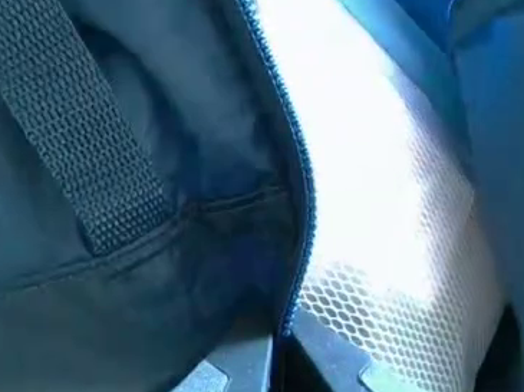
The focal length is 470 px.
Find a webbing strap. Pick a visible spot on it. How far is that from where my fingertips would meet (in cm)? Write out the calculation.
Where the fingertips would meet: at (278, 323), depth ≈ 10.9 cm
Webbing strap: at (61, 128), depth ≈ 9.1 cm
Ahead = object depth − fingertip depth = 9.1 − 10.9 = -1.8 cm
Right of the fingertips ≈ -4.4 cm
Down from the fingertips ≈ -4.1 cm
Total distance = √(ahead² + right² + down²) = √((-1.8)² + (-4.4)² + (-4.1)²) = 6.3 cm
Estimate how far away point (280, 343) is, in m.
0.087
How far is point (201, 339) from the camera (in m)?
0.100
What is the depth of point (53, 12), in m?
0.088
